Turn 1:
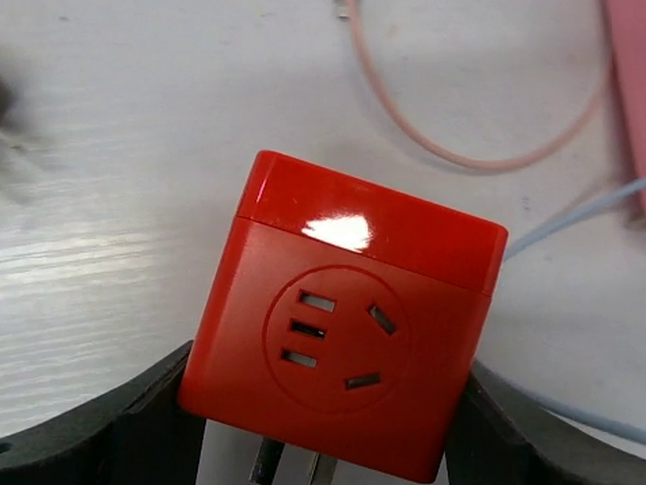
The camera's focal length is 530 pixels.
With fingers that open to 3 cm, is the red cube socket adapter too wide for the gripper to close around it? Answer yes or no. yes
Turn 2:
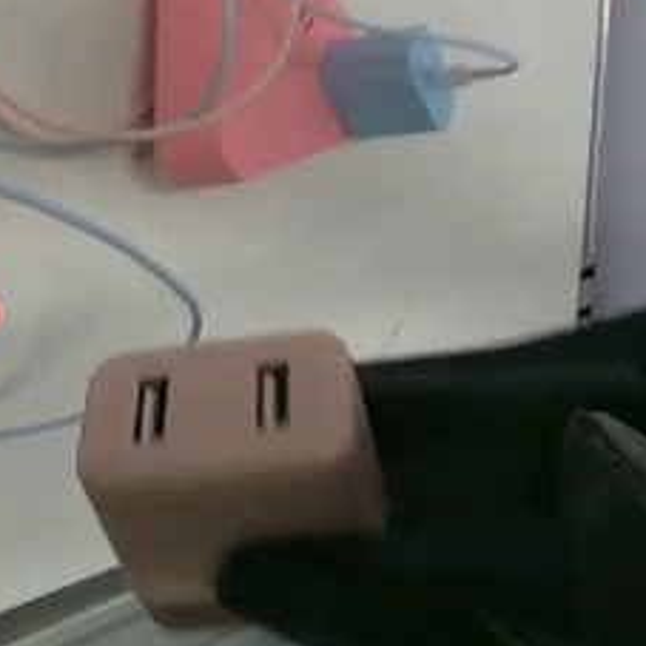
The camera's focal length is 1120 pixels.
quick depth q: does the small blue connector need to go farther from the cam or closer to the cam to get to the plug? closer
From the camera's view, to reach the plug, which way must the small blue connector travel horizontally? left
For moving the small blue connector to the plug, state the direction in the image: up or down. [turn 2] down
